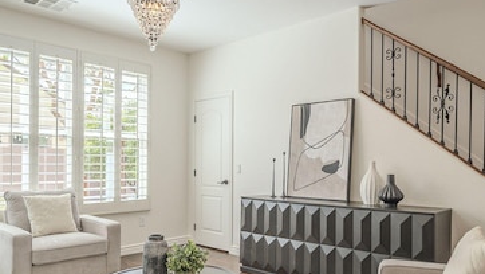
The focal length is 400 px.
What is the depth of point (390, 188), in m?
3.59
